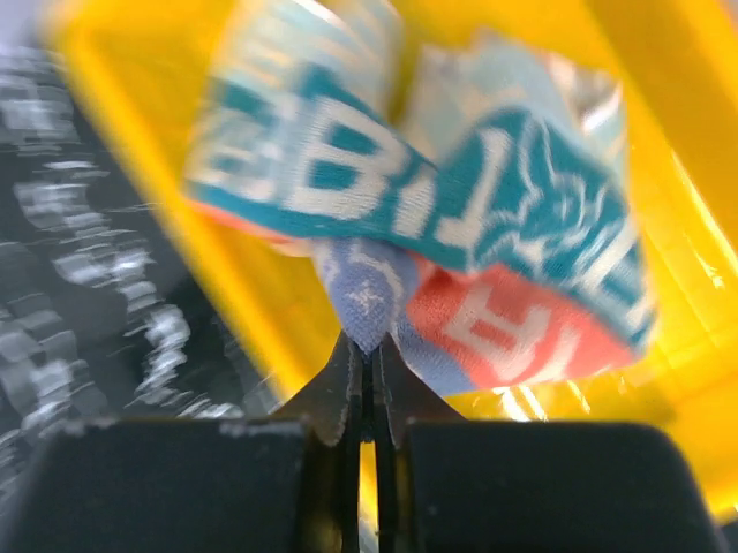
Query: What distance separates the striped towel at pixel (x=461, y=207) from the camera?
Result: 171 millimeters.
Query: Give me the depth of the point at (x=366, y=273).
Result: The depth is 141 millimeters.
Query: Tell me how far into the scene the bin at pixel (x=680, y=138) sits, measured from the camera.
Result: I'd estimate 230 millimeters.
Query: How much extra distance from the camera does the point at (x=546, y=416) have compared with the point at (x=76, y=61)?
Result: It's 49 millimeters farther away.
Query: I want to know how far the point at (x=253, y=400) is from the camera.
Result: Estimated at 307 millimeters.
